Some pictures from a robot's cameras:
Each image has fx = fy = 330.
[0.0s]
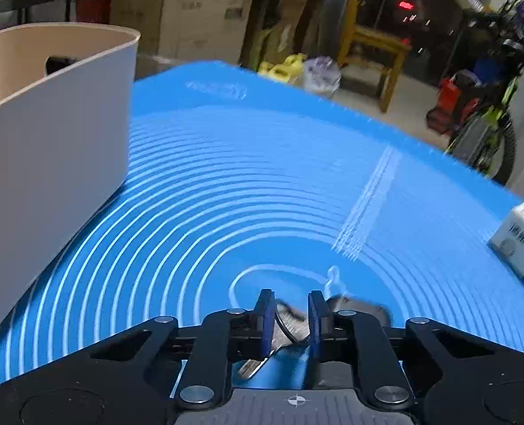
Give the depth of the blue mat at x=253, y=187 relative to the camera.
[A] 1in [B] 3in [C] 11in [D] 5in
[C] 11in
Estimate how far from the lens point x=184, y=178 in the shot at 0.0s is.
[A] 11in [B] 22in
[A] 11in
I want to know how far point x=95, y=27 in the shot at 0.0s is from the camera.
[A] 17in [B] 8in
[B] 8in
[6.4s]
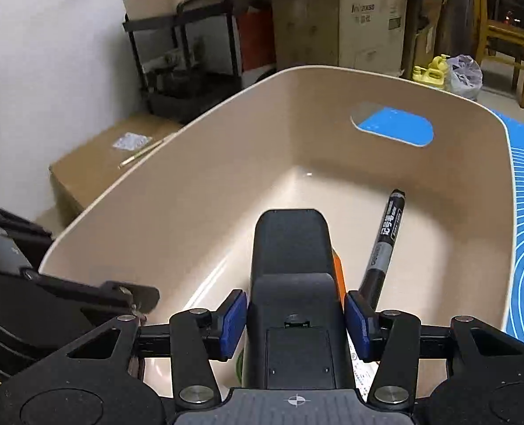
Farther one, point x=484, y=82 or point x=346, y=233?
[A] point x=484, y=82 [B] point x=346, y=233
[A] point x=484, y=82
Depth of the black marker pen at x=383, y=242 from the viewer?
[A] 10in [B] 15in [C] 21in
[A] 10in
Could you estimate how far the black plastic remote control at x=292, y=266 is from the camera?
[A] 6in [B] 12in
[A] 6in
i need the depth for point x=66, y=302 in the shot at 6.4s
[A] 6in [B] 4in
[B] 4in
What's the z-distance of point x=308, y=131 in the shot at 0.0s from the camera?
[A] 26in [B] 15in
[B] 15in
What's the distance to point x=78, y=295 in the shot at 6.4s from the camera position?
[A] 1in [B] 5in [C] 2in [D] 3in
[B] 5in
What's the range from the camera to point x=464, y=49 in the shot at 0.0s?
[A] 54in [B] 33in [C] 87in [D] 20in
[C] 87in
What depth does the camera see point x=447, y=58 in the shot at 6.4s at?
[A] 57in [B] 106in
[A] 57in
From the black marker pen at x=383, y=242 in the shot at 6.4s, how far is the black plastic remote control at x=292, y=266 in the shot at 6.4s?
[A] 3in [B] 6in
[B] 6in
